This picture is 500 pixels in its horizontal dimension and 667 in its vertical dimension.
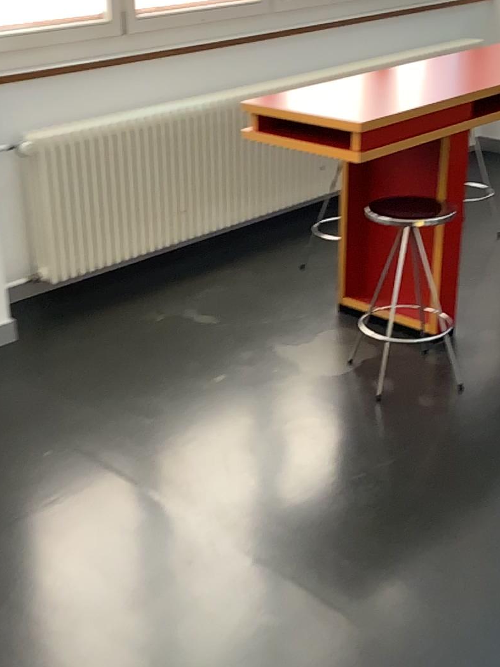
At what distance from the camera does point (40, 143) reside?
3.85 m

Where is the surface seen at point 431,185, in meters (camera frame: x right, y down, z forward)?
(0.62, -0.51, 3.50)

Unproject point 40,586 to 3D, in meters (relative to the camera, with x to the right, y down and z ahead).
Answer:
(-0.50, 0.61, 2.43)

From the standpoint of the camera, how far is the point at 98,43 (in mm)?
4069

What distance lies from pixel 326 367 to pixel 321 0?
7.39 feet

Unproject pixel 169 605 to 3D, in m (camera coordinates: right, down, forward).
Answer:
(-0.19, 0.63, 2.36)

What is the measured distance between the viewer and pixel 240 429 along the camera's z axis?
3.14 metres

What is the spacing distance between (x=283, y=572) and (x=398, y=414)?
883mm

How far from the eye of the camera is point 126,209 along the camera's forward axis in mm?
4224

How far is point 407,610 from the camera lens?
234cm

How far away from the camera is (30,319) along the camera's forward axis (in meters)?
3.90

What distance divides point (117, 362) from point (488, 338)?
135cm

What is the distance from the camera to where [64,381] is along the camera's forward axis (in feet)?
11.3

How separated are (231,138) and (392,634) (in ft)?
8.88

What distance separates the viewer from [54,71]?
3964 millimetres

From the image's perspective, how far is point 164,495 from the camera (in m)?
2.80
